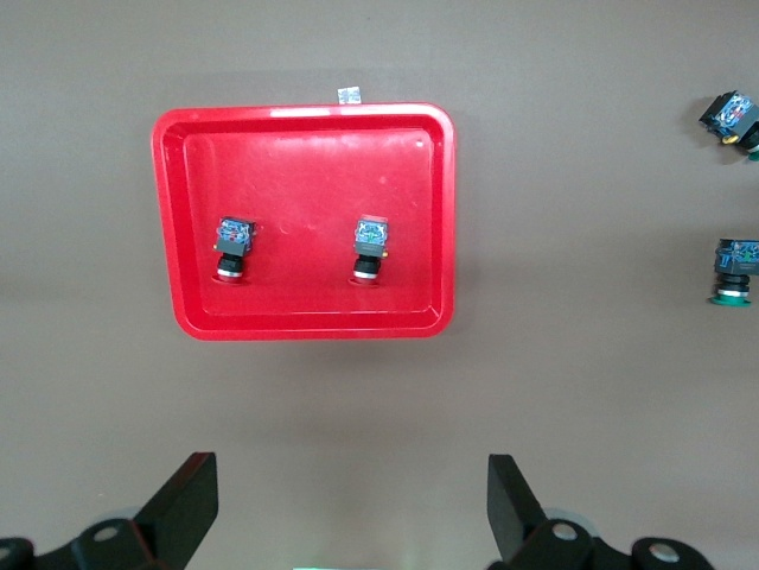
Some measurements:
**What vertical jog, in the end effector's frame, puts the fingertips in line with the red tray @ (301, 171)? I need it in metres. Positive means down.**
-0.166

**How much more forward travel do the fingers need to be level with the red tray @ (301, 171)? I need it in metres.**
0.383

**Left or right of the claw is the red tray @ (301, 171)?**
left

